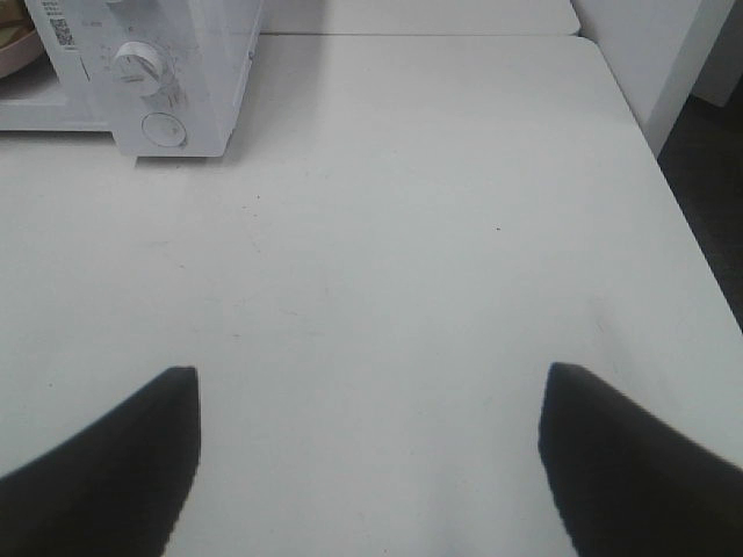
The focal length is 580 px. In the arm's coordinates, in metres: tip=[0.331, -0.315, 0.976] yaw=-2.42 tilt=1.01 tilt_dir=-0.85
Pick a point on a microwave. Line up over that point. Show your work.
Microwave: pixel (199, 70)
Spot straight below the gripper: below the image
Offset right in the image ≈ -0.126 m
Offset up in the image ≈ 0.344 m
Image right, in the arm's axes = (cos(yaw), sin(yaw)) = (cos(-2.42), sin(-2.42)) = (-0.751, -0.661)
Image up, in the arm's axes = (-sin(yaw), cos(yaw)) = (0.661, -0.751)
Move = offset right × image right + offset up × image up = -0.126 × (-0.751, -0.661) + 0.344 × (0.661, -0.751) = (0.322, -0.175) m
Target = tip + move = (0.331, -0.315) + (0.322, -0.175) = (0.653, -0.490) m
Distance to move = √(0.322² + (-0.175)²) = 0.366 m
Lined up to begin with (within 0.02 m)? 0.366 ≥ 0.02, so no
